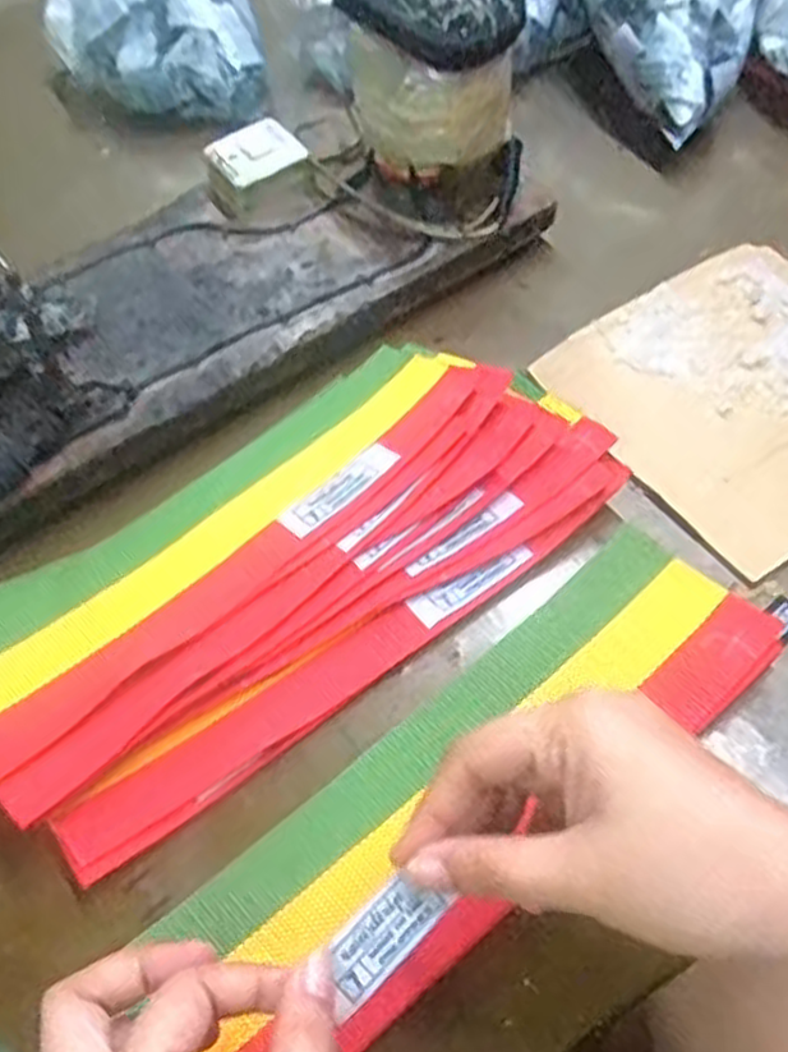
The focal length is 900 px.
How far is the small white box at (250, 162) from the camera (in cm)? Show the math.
Opposite edges: (211, 192), (306, 148)
True size ≈ 5.9 cm
Apparent size = √((306 - 211)² + (192 - 148)²) = 105 px
Depth = focal length × true size / apparent size = 900 × 5.9 / 105 = 50.6 cm
